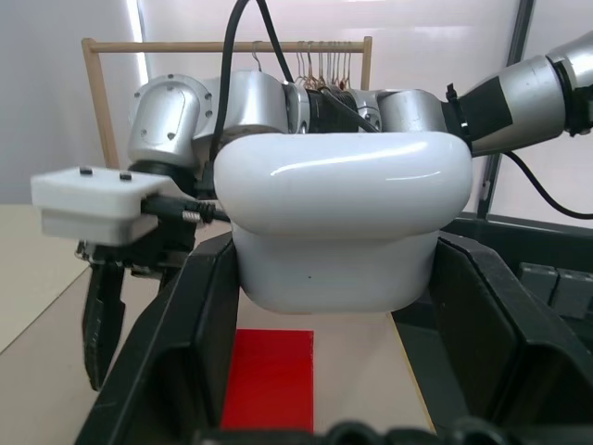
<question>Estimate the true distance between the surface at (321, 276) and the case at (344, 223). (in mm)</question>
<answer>20 mm</answer>
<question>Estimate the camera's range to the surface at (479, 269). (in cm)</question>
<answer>7.4 cm</answer>
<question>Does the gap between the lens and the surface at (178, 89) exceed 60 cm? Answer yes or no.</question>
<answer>No</answer>
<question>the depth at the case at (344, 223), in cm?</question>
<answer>7.6 cm</answer>
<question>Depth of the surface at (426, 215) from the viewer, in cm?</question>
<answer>7.4 cm</answer>
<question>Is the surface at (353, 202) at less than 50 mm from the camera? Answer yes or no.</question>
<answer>No</answer>
